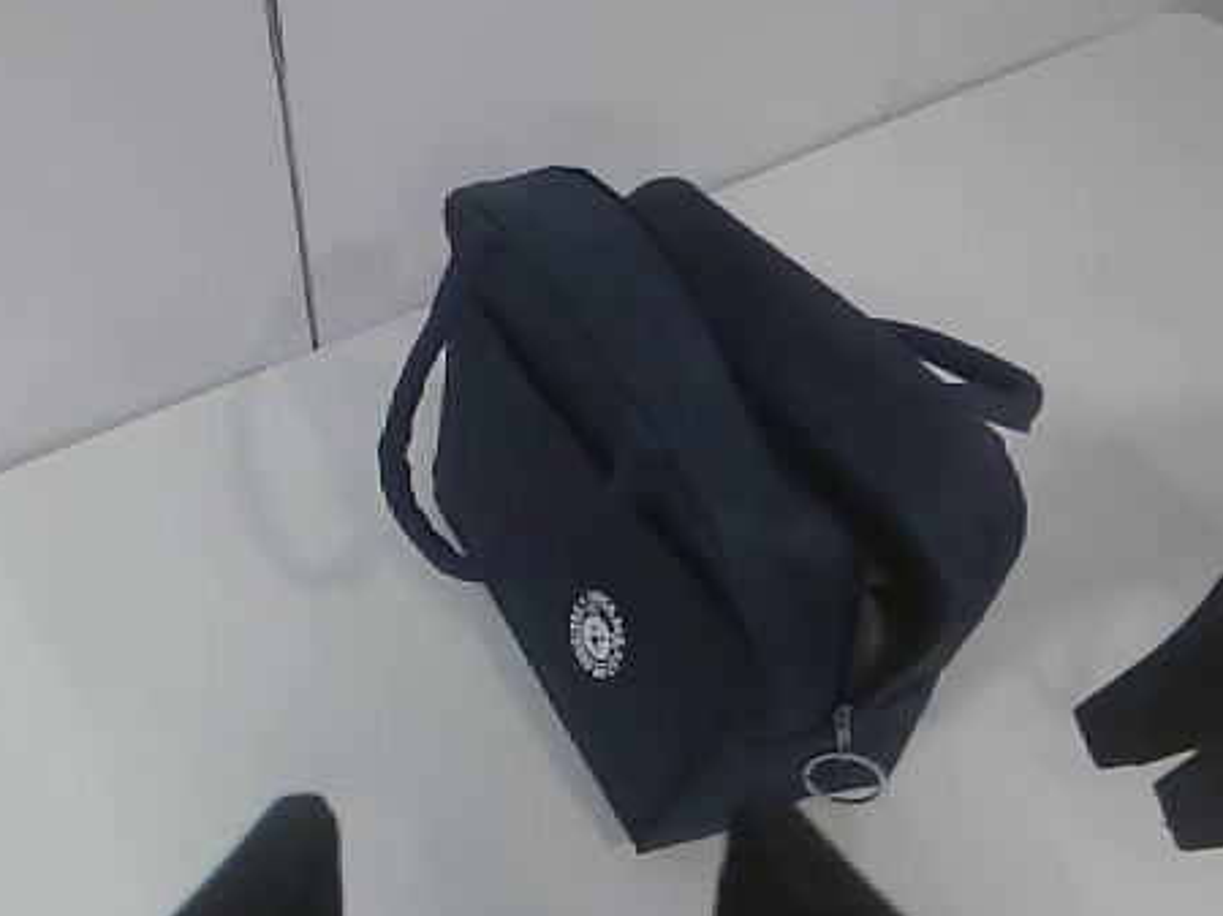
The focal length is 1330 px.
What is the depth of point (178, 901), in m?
0.51
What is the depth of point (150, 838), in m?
0.53
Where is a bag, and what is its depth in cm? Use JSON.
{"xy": [724, 553], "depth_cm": 41.0}
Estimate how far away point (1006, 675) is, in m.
0.58
